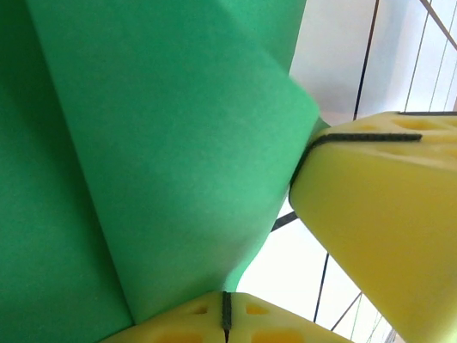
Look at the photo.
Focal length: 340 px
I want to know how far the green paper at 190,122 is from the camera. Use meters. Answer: 0.056 metres
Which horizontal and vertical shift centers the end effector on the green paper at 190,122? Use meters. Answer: left by 0.007 metres and up by 0.057 metres
